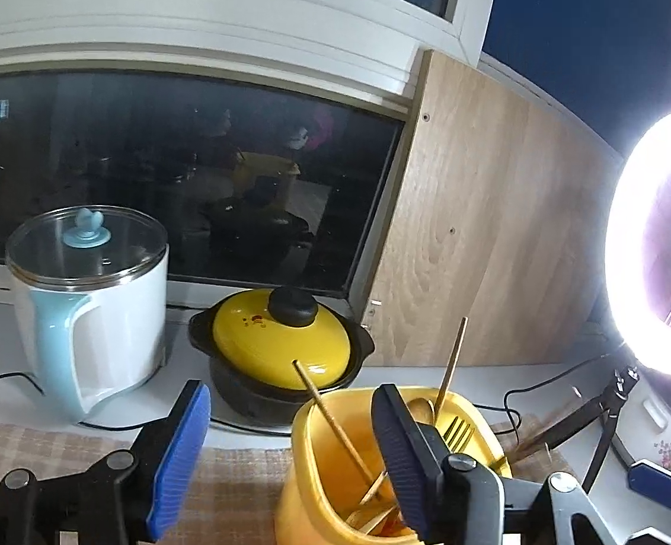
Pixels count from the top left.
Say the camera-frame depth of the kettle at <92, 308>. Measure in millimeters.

245 mm, roughly.

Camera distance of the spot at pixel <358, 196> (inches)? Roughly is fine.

It's roughly 20 in from the lens.

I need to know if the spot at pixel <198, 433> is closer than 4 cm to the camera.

No

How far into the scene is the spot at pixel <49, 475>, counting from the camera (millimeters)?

Around 207 mm.

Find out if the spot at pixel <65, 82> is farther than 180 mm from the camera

Yes

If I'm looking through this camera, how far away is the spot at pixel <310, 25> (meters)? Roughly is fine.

0.33 m, roughly.

